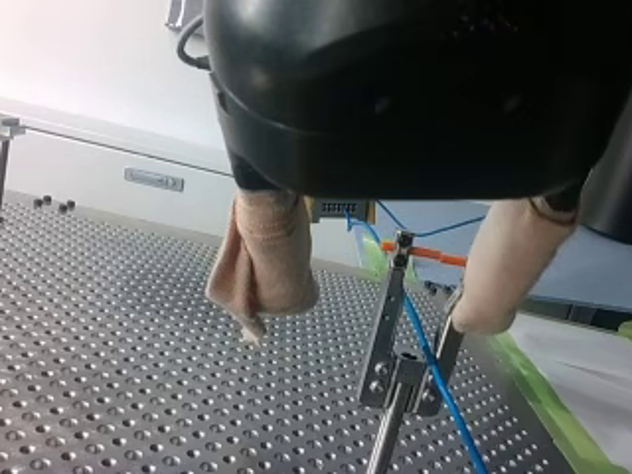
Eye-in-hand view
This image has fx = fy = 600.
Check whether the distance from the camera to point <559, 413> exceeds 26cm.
Yes.

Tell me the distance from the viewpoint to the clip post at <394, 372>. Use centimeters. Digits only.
20.6

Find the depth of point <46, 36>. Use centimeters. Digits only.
138.6

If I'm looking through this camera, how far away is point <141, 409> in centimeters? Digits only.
36.9

